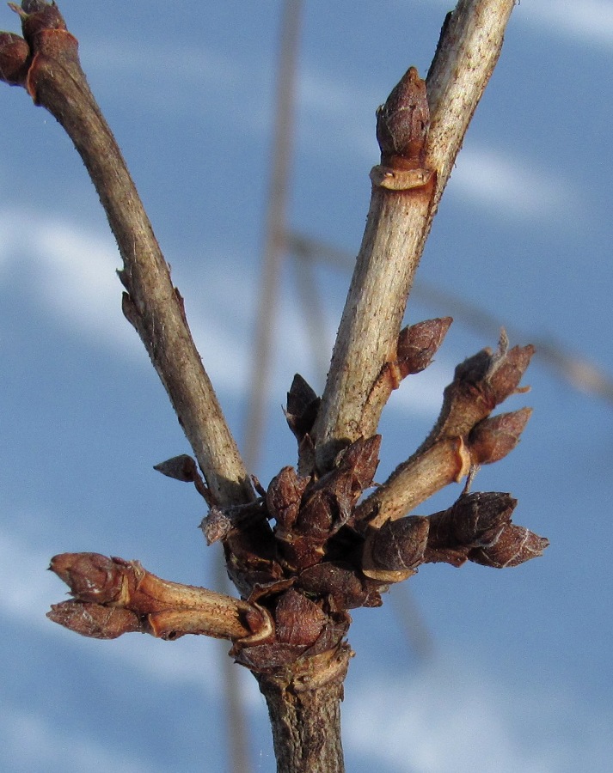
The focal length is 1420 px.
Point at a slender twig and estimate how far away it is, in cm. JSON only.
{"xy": [138, 257], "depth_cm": 7.3}
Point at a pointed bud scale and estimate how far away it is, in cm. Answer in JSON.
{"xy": [404, 122], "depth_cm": 6.9}
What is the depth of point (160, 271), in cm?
7.4
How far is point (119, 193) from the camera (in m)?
0.072
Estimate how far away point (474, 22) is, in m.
0.071
